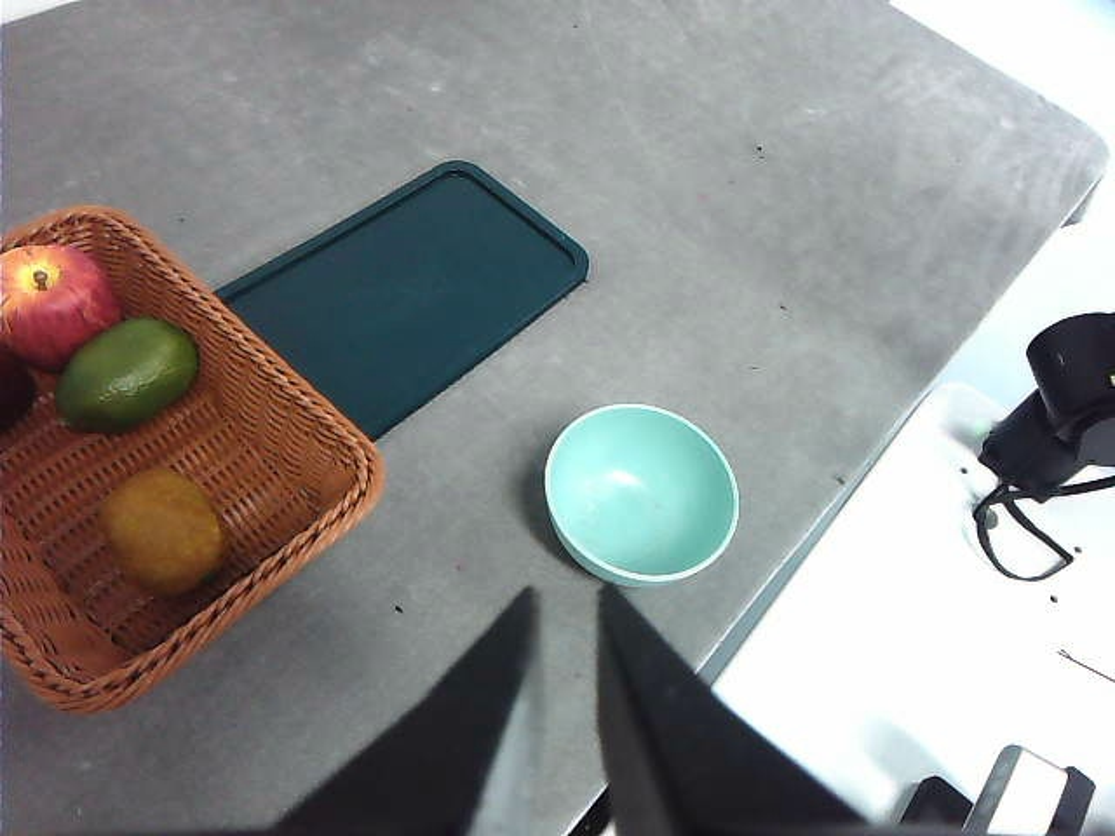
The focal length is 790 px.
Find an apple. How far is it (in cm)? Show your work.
Position in the image: (51, 298)
Edges: (61, 246), (61, 366)
Span in the image = 366 − 246 = 120 px
Physical span ≈ 7.1 cm
Distance from the camera = focal length × physical span / span in the image = 790 × 7.1 / 120 = 46.7 cm
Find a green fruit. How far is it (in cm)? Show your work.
Position in the image: (126, 373)
Edges: (98, 337), (153, 417)
Span in the image = √((153 − 98)² + (417 − 337)²) = 97 px
Physical span ≈ 5.4 cm
Distance from the camera = focal length × physical span / span in the image = 790 × 5.4 / 97 = 44.0 cm
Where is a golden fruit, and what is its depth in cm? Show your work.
Position in the image: (164, 530)
Edges: (132, 478), (197, 586)
Span in the image = √((197 − 132)² + (586 − 478)²) = 126 px
Physical span ≈ 6.7 cm
Distance from the camera = focal length × physical span / span in the image = 790 × 6.7 / 126 = 42.0 cm
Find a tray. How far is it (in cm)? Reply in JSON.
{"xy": [408, 288], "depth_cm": 59.6}
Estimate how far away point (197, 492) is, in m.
0.435
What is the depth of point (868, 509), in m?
0.561
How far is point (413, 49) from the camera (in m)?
0.755
